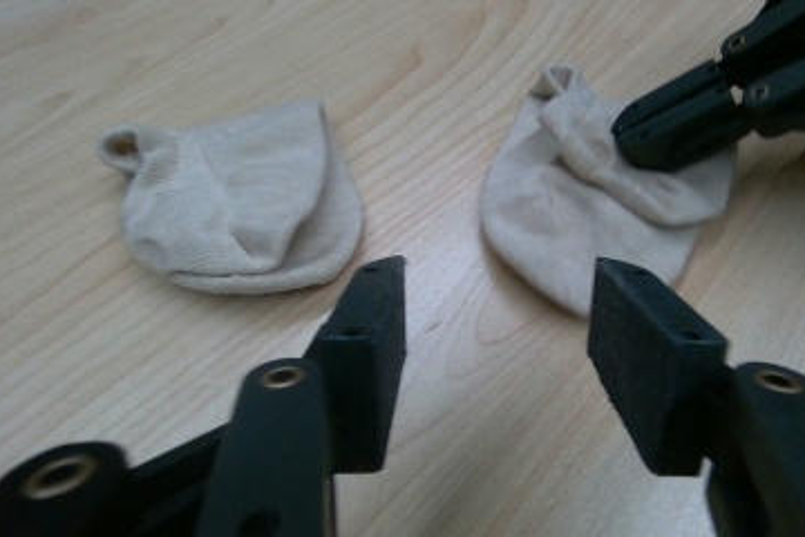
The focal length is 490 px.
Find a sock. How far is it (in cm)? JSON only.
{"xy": [575, 206], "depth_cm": 17.6}
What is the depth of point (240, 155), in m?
0.176
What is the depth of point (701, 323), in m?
0.075
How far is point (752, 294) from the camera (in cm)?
16.7
